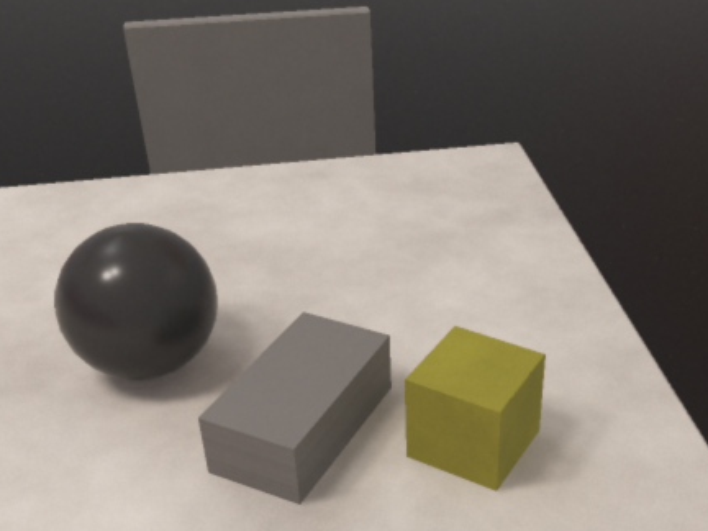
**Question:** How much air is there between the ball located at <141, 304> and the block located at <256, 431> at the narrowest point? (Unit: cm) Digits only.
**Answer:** 3.0

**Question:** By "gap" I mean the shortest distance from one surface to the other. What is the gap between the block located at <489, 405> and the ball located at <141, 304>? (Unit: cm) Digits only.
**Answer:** 9.7

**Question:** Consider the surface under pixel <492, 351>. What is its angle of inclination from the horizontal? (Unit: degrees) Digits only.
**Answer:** 0

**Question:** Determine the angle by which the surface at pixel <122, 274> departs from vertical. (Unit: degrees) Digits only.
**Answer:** 53

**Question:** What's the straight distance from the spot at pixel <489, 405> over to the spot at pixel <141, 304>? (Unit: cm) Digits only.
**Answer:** 14.4

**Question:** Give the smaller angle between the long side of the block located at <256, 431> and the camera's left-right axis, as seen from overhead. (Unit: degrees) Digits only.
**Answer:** 62

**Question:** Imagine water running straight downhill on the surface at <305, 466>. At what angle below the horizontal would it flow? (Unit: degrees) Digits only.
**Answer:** 90

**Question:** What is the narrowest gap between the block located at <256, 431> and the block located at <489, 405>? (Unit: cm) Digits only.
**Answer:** 2.5

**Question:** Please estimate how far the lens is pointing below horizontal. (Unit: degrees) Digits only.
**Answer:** 32

